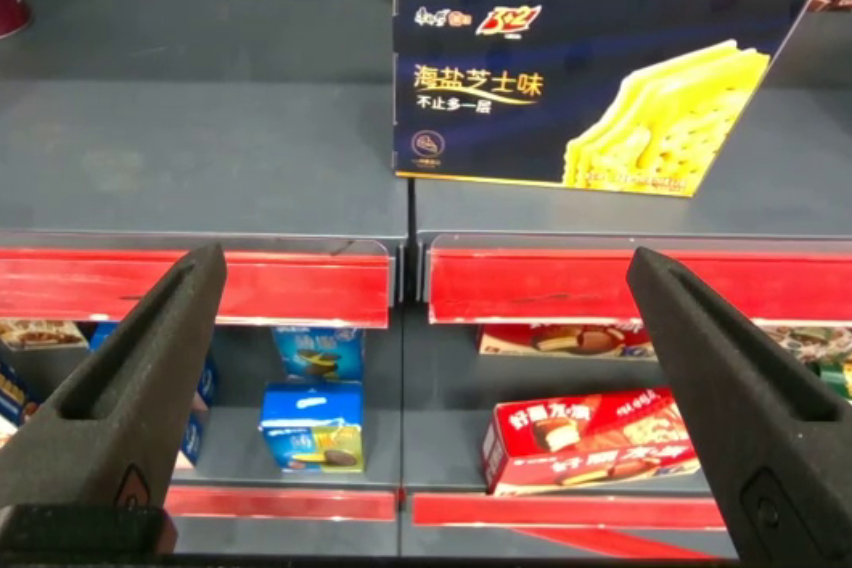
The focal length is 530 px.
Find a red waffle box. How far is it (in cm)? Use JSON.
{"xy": [590, 440], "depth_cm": 50.4}
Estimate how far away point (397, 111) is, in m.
0.254
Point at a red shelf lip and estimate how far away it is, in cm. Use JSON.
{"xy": [322, 288], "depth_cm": 26.5}
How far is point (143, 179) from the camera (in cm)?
29.3
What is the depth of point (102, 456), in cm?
7.0
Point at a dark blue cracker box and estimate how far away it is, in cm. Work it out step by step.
Pixel: (311, 415)
Endpoints: (259, 428), (360, 428)
Size in pixels = 360 - 259 = 101 px
True size ≈ 9.7 cm
Distance from the camera = focal length * true size / size in pixels = 530 * 9.7 / 101 = 50.9 cm
